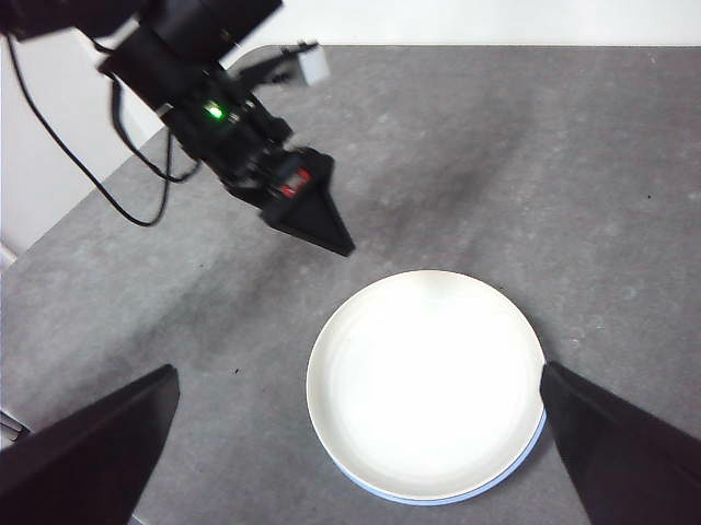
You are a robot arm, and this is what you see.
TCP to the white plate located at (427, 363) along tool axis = 0.279 m
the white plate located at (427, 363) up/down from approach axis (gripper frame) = down by 0.177 m
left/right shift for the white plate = right by 0.062 m
